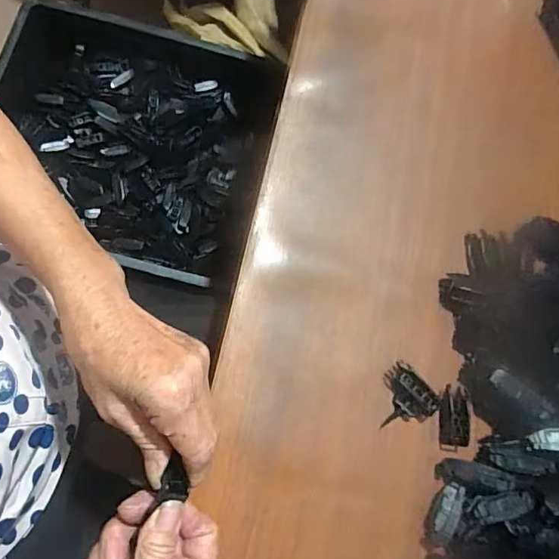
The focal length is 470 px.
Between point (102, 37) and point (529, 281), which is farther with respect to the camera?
point (102, 37)

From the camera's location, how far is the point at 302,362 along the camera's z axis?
1.389ft

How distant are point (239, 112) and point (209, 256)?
30.0cm

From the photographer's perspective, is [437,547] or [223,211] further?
[223,211]

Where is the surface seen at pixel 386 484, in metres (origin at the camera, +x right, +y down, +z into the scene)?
(0.082, 0.168, 0.422)

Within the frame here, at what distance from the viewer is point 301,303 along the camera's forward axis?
17.24 inches

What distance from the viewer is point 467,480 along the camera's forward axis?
420 millimetres

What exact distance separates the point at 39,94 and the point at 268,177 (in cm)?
60.5

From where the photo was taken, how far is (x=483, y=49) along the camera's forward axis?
0.572m

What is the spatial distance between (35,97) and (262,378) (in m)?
0.716

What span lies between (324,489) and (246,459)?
0.067m

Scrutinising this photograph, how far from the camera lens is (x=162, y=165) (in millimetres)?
800

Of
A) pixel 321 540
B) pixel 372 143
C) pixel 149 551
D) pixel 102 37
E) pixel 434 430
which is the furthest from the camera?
pixel 102 37

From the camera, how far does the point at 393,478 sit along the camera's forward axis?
0.425 meters

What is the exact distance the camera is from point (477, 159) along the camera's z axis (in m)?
0.522

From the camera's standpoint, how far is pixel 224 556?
375 millimetres

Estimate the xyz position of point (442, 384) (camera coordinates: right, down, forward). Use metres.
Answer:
(0.136, 0.090, 0.451)

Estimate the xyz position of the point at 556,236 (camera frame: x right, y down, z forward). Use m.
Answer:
(0.256, -0.044, 0.505)

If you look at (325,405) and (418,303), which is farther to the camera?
(418,303)

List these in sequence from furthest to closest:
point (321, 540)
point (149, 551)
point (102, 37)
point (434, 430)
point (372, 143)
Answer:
point (102, 37)
point (372, 143)
point (434, 430)
point (321, 540)
point (149, 551)

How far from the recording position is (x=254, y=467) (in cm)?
39.5

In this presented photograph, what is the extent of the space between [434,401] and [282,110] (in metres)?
0.299

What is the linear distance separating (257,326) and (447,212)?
0.729 feet
